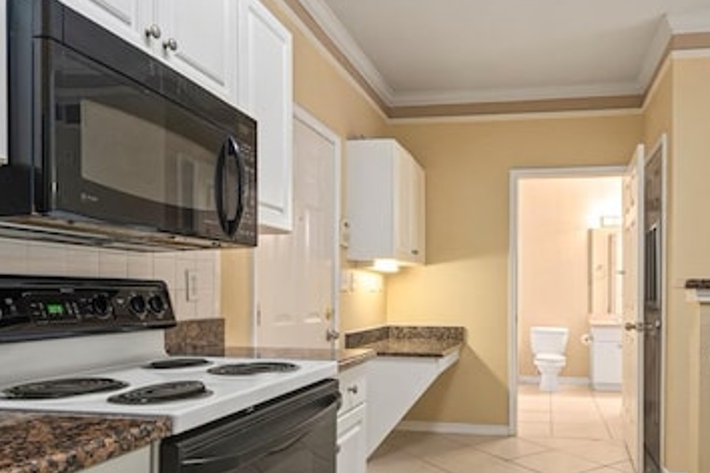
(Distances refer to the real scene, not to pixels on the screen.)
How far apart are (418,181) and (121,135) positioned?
9.91 feet

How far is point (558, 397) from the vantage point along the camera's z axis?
5384mm

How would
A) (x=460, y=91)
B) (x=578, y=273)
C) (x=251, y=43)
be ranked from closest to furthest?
(x=251, y=43), (x=460, y=91), (x=578, y=273)

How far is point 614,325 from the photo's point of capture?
563 cm

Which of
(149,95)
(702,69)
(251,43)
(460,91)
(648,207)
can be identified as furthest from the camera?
(460,91)

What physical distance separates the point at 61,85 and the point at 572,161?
3.61m

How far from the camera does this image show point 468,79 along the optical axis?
4.07 meters

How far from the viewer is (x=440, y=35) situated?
3467 millimetres

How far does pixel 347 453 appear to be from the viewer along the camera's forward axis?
185 cm

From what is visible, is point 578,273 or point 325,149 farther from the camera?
point 578,273

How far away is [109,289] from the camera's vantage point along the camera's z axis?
1.66m

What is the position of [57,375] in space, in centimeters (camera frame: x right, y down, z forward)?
(-69, 34, 147)

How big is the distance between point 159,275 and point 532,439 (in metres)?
3.05

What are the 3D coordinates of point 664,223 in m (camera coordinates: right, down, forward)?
(1.85, -0.08, 3.07)

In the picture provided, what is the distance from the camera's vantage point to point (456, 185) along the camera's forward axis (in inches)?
171

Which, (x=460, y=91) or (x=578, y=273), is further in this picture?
(x=578, y=273)

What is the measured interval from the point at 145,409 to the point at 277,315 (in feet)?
5.52

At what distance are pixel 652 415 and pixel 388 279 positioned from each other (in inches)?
86.2

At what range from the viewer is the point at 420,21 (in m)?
3.32

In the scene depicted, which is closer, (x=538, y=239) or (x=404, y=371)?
(x=404, y=371)

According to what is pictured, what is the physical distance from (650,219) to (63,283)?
329 cm

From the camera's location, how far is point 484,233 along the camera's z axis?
13.9 ft

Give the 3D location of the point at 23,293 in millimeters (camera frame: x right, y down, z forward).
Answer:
(-728, 140, 1420)
